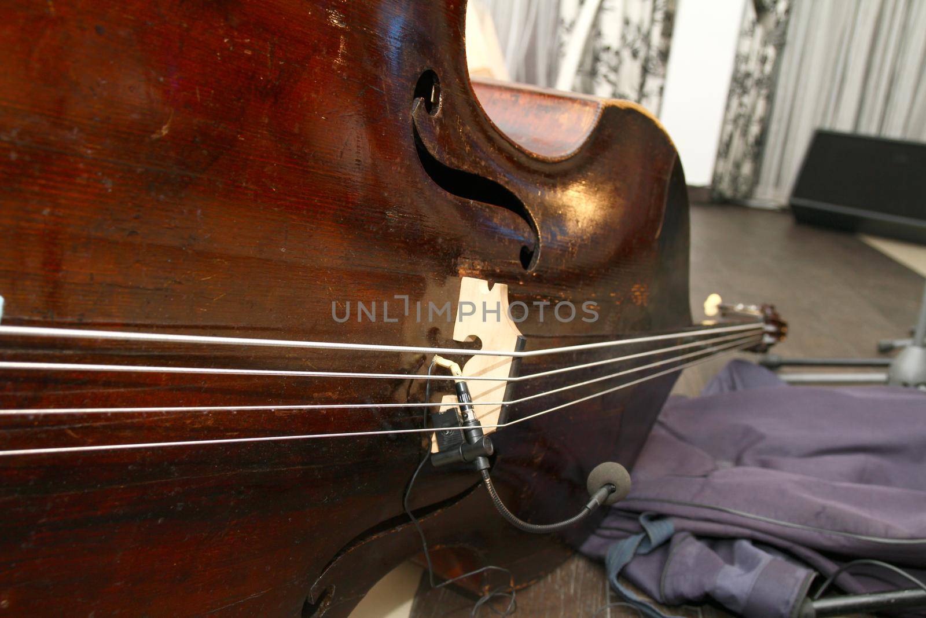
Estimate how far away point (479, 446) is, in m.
0.64
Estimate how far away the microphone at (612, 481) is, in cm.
73.9
